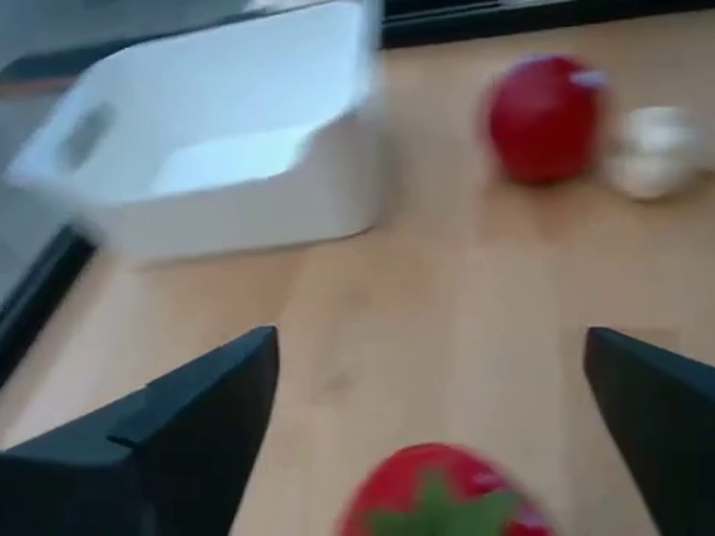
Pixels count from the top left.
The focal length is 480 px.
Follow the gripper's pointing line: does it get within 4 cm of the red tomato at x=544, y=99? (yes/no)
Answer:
no
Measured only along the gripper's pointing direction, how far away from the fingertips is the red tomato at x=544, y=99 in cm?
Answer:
17.1 cm
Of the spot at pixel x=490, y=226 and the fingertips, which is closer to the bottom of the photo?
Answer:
the fingertips
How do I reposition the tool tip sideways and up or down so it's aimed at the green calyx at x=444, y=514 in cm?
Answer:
0.4 cm to the right, 4.6 cm down
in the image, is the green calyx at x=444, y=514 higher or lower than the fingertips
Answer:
lower
